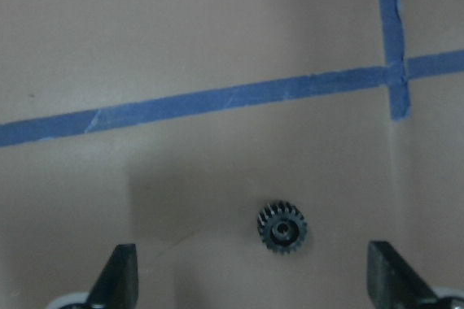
To pick up the small black bearing gear at x=282, y=225, how wide is it across (centimeters)?
From the image, the width of the small black bearing gear at x=282, y=225 is estimated at 2.2 cm.
